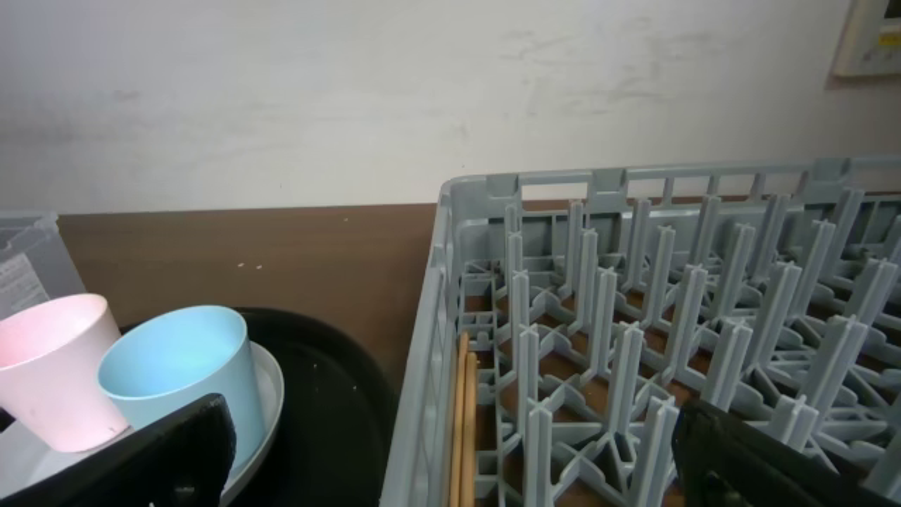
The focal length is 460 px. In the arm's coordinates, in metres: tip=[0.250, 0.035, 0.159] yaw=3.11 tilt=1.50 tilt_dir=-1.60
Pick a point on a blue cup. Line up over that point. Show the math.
Blue cup: pixel (179, 359)
Going straight down, the gripper lands: below the picture
Gap right in the picture ≈ -0.180 m
Gap up in the picture ≈ 0.152 m
Picture right, in the arm's axes = (cos(yaw), sin(yaw)) = (cos(3.11), sin(3.11)) = (-1.000, 0.032)
Picture up, in the arm's axes = (-sin(yaw), cos(yaw)) = (-0.032, -1.000)
Move = gap right · picture right + gap up · picture up = -0.180 · (-1.000, 0.032) + 0.152 · (-0.032, -1.000) = (0.175, -0.158) m
New position = tip + move = (0.250, 0.035) + (0.175, -0.158) = (0.425, -0.123) m
Length of the move = √(0.175² + (-0.158)²) = 0.236 m
Lined up before moving (within 0.02 m)? 0.236 ≥ 0.02, so no
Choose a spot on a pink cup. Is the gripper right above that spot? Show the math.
Pink cup: pixel (51, 361)
Going straight down, the gripper lands: below the picture
Gap right in the picture ≈ -0.237 m
Gap up in the picture ≈ 0.132 m
Picture right, in the arm's axes = (cos(yaw), sin(yaw)) = (cos(3.11), sin(3.11)) = (-1.000, 0.032)
Picture up, in the arm's axes = (-sin(yaw), cos(yaw)) = (-0.032, -1.000)
Move = gap right · picture right + gap up · picture up = -0.237 · (-1.000, 0.032) + 0.132 · (-0.032, -1.000) = (0.233, -0.140) m
New position = tip + move = (0.250, 0.035) + (0.233, -0.140) = (0.483, -0.105) m
Length of the move = √(0.233² + (-0.140)²) = 0.272 m
Lined up (within 0.02 m)? 0.272 ≥ 0.02, so no
